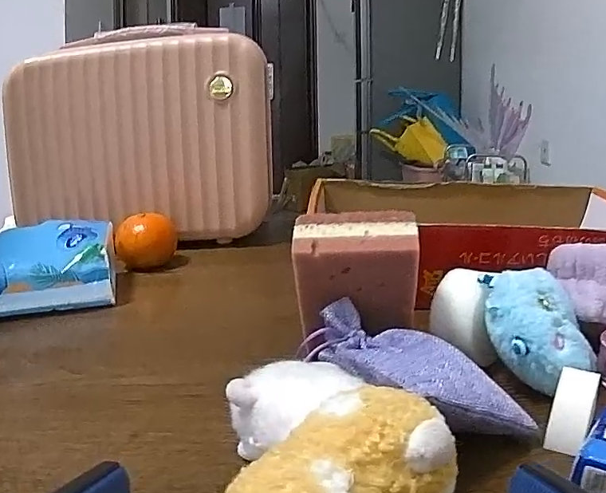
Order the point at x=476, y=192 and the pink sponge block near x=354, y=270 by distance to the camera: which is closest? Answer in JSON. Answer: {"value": "pink sponge block near x=354, y=270"}
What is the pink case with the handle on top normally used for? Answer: Carrying belongings when travelling
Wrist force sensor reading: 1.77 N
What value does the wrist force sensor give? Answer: The wrist force sensor reads 1.77 N.
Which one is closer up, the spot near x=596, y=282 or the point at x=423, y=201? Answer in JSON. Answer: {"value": "spot near x=596, y=282"}
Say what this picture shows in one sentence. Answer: A brown tabletop holds a pink suitcase, an orange, a pink sponge-like block, a lilac drawstring pouch, soft toys and a red box, with more household items in the background.
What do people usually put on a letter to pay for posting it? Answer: A postage stamp
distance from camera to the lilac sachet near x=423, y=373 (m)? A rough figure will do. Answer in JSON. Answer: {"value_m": 0.25}
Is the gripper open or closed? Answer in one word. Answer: Open
